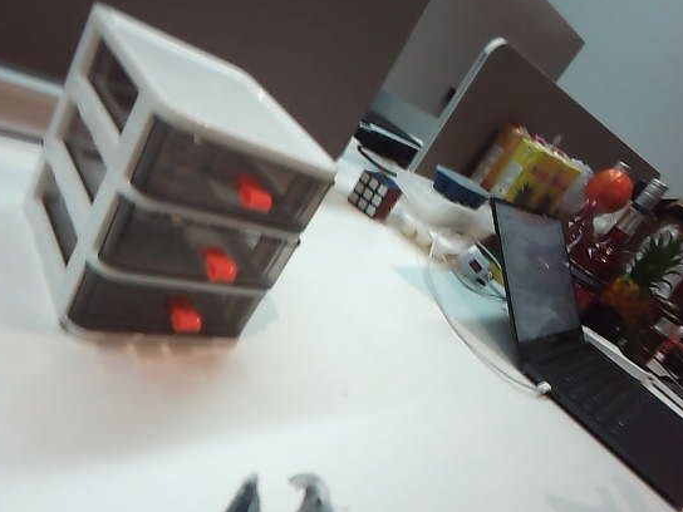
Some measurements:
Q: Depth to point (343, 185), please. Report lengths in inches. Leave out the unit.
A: 40.9
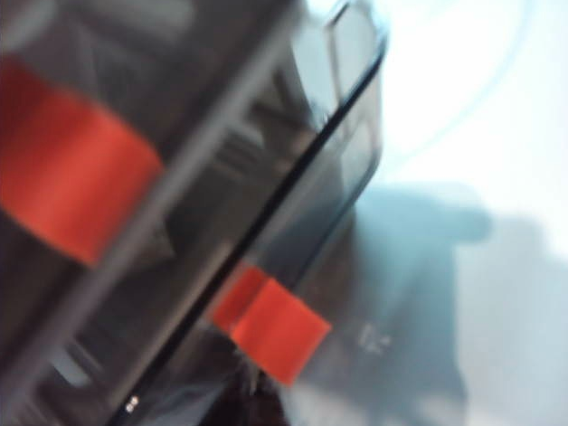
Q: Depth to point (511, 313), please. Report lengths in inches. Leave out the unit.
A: 5.9
